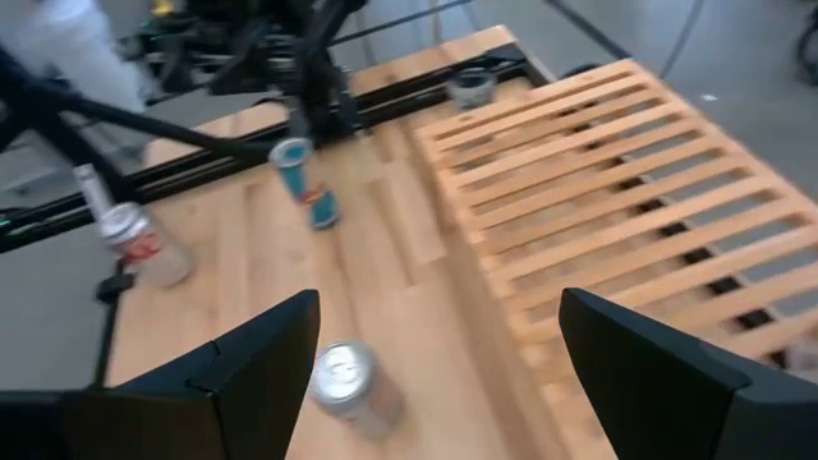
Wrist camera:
[request] Determine the physical width of the silver can at (353, 390).
A: 0.06 meters
B: 0.04 meters
C: 0.02 meters
D: 0.01 meters
[reply] A
